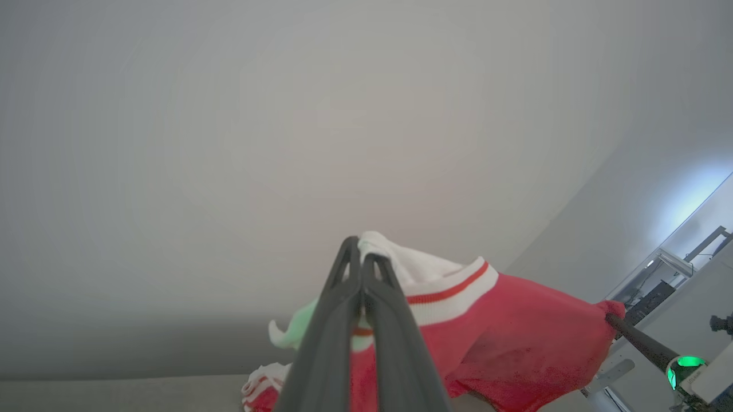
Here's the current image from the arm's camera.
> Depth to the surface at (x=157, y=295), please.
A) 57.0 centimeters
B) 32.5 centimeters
B) 32.5 centimeters
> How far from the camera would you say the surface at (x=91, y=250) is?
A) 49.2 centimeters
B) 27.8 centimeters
B) 27.8 centimeters
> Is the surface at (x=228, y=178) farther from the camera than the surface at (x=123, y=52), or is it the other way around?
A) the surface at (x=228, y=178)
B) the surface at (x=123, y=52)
A) the surface at (x=228, y=178)
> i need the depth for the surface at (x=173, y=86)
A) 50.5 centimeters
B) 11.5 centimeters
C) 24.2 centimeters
C) 24.2 centimeters
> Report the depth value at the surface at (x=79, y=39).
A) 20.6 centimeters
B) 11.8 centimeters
A) 20.6 centimeters
